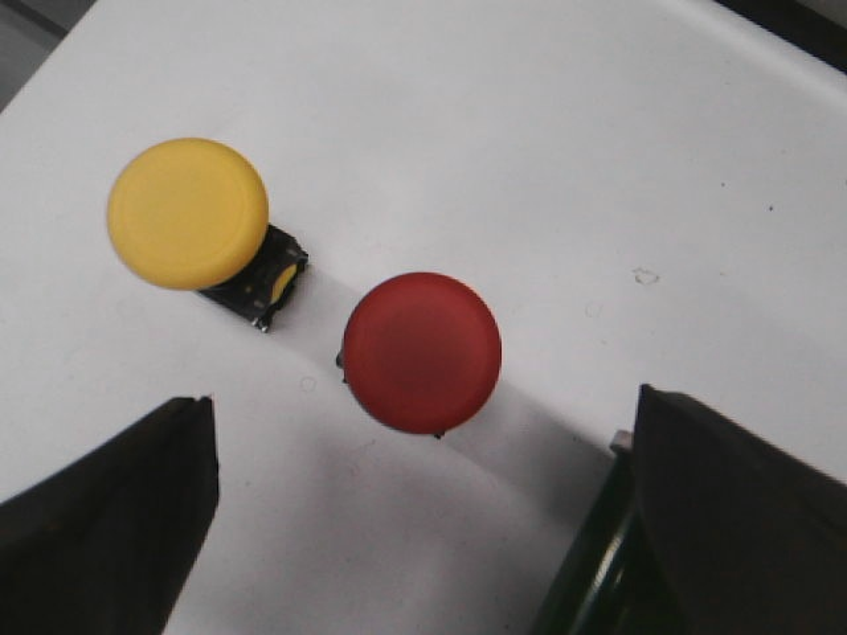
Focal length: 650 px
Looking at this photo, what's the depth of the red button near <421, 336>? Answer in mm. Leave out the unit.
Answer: 156
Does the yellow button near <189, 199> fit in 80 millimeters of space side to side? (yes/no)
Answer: yes
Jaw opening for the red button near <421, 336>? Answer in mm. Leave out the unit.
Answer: 38
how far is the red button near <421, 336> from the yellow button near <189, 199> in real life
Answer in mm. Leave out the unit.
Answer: 66
